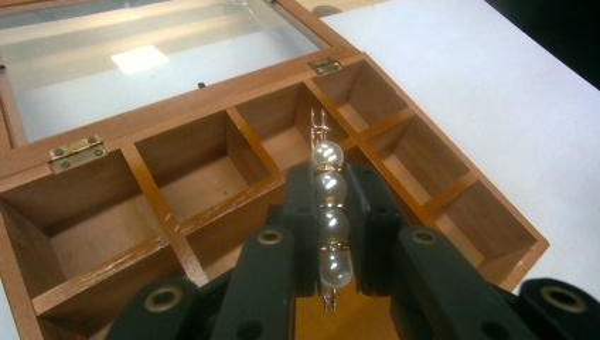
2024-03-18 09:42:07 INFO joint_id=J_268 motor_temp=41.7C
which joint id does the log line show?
the log line shows joint id J_268.
Estimate the true distance between the point at (51, 20) and the point at (268, 51). (Unit: millimeters) A rough figure will do.
181 millimeters
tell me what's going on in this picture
a dark gripper is holding a hair-clip-like piece with a row of pearly beads above an open wooden box. the box is split into compartments and has a hinged lid with a clear panel. it's resting on a white surface.
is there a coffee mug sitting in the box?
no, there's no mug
Please determine how far apart the pearl pin located at (329, 213) and the point at (357, 51) are. (Unit: millimeters) A rough figure will do.
203 millimeters
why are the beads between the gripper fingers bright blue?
they aren't blue, they're pearly white
